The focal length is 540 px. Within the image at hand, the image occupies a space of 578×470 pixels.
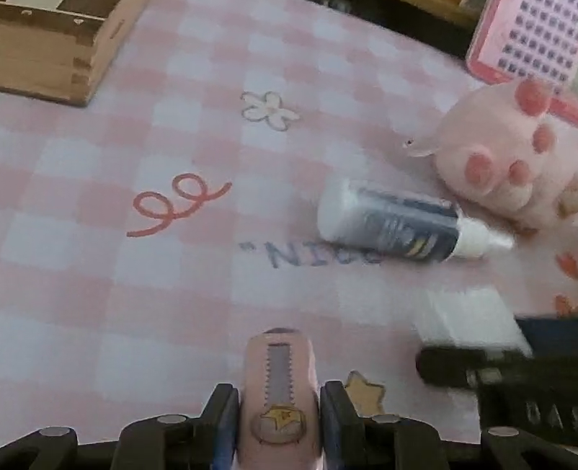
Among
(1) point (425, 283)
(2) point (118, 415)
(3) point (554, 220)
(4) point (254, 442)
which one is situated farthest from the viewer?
(3) point (554, 220)

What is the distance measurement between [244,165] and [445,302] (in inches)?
5.21

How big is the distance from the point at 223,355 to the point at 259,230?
7.3 centimetres

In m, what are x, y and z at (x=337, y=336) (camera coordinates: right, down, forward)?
(0.022, 0.046, 0.244)

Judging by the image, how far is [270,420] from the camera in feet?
0.408

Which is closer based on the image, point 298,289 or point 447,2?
point 298,289

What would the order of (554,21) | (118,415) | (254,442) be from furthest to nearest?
1. (554,21)
2. (118,415)
3. (254,442)

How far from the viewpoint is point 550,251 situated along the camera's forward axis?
1.140 ft

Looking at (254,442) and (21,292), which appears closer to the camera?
(254,442)

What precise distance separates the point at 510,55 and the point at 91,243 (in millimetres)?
426

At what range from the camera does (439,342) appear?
215 mm

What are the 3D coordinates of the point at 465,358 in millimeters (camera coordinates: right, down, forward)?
(65, 44, 185)

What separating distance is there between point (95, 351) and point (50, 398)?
1.07 inches

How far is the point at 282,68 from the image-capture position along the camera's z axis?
0.369m

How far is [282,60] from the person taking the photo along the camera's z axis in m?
0.376

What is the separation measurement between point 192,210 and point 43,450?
18.7 cm

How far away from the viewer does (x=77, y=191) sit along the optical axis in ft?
0.803

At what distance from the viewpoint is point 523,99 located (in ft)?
0.977

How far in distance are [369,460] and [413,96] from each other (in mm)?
360

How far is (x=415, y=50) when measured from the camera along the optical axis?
18.40 inches

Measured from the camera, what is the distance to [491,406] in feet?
0.492

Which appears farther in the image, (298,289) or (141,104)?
(141,104)

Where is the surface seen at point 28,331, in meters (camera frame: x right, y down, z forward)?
(-0.104, 0.037, 0.194)
